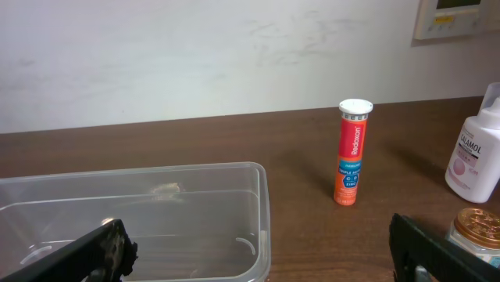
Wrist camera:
Looking down the gripper's axis, the fingertips are behind the white bottle located at 473,157 by 19.3cm.
From the end effector fingertips to the orange tube located at 351,153 it is 23.3cm.
Moving straight along its axis, the tool tip reaches the level of the small gold-lidded jar located at 476,227 after 10.3cm.
In the left-right direction, the white bottle located at 473,157 is displaced from the claw by 26.6cm to the right.
